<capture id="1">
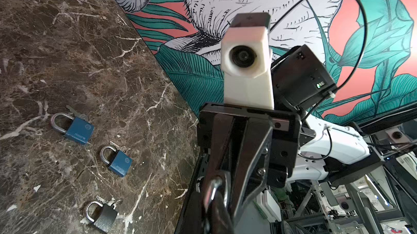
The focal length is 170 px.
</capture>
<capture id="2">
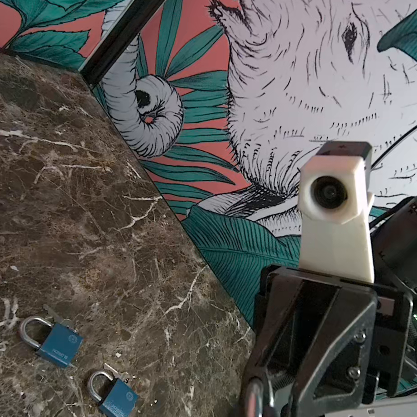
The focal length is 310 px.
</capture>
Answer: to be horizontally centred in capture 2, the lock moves right.
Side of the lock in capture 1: left.
